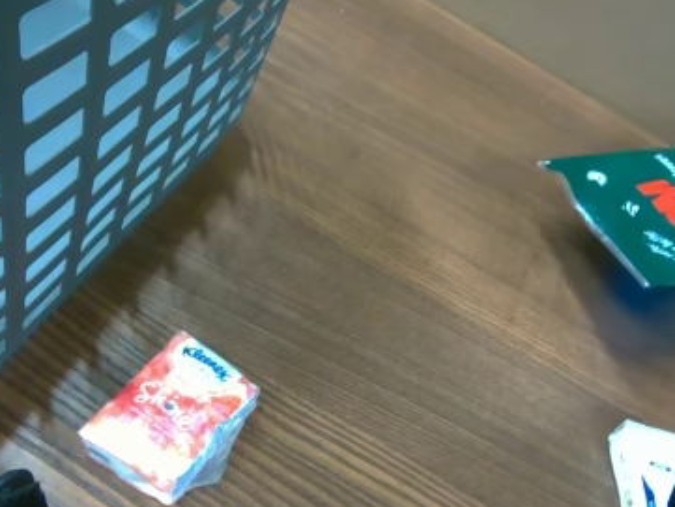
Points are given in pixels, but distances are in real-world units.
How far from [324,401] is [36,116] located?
232mm

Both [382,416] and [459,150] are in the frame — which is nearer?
[382,416]

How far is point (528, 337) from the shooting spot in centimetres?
43.5

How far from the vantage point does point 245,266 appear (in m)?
0.394

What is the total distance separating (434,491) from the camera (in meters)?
0.342

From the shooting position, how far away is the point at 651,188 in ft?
1.484

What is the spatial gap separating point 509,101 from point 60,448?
19.80 inches

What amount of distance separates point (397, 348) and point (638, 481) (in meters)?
0.176

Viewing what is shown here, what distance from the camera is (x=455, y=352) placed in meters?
0.406

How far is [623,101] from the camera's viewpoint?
2.185 ft

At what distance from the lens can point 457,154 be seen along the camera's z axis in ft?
1.749

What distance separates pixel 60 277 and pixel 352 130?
285 mm

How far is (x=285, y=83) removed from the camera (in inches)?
20.22

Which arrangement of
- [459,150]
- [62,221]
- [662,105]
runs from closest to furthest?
[62,221] → [459,150] → [662,105]

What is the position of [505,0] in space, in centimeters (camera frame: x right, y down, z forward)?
(17.9, -26.7, 64.9)

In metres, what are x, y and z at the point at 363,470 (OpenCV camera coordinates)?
(0.015, 0.123, 0.337)

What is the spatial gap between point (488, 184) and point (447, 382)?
0.205 m

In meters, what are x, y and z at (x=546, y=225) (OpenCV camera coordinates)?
(0.181, -0.024, 0.517)

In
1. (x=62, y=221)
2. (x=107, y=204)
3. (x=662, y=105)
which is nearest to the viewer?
(x=62, y=221)

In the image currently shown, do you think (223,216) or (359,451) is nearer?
(359,451)

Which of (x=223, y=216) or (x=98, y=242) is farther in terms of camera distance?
(x=223, y=216)

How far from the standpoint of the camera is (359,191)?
1.534ft

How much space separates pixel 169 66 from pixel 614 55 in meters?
0.553
